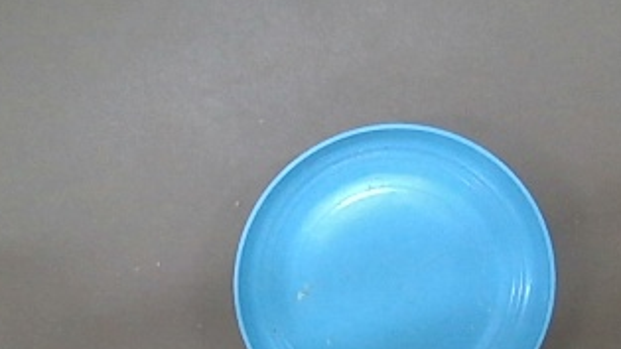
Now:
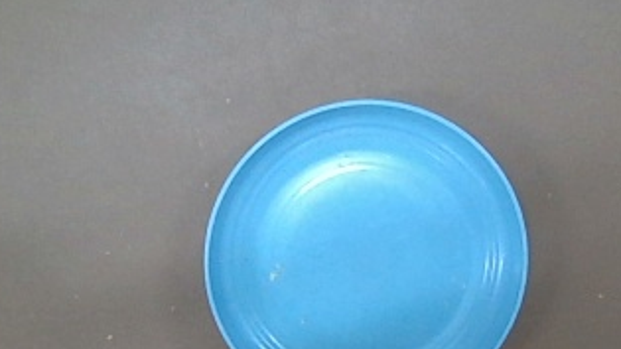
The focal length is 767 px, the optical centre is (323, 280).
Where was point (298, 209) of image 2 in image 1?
[328, 230]
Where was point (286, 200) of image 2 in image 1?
[317, 220]
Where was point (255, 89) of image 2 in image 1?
[288, 111]
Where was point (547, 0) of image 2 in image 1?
[578, 30]
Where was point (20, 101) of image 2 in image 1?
[56, 117]
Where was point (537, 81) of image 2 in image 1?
[567, 109]
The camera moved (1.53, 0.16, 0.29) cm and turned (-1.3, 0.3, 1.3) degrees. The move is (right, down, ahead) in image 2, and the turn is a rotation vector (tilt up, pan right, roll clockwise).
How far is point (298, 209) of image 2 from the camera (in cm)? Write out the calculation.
Same point in image 1: (328, 230)
Lens distortion: small
Without the rotation = (328, 230) rotated by (1.3, -0.3, -1.3) degrees = (323, 212)
Parallax in x = 323 - 298 = 25 px
Pixels from centre = 323 - 323 = 0 px
Depth = (focal length · move right - pixels from centre · move ahead) / parallax = (767 · 1.53 - 0 · 0.29) / 25 = (1173.51 - 0) / 25 = 1173.51 / 25 = 46.9 cm
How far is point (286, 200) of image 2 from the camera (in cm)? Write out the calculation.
Same point in image 1: (317, 220)
Lens distortion: small
Without the rotation = (317, 220) rotated by (1.3, -0.3, -1.3) degrees = (311, 203)
Parallax in x = 311 - 286 = 25 px
Pixels from centre = 311 - 323 = -12 px
Depth = (focal length · move right - pixels from centre · move ahead) / parallax = (767 · 1.53 - (-12) · 0.29) / 25 = (1173.51 - (-3.48)) / 25 = 1176.99 / 25 = 47.1 cm
